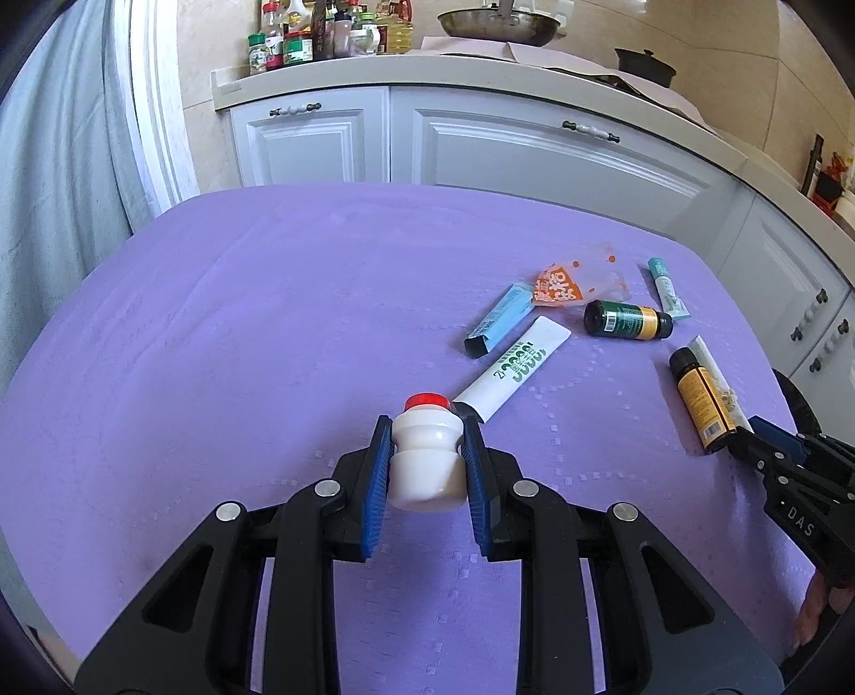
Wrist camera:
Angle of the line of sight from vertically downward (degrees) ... 42
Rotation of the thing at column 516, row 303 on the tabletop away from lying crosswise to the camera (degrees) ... 56
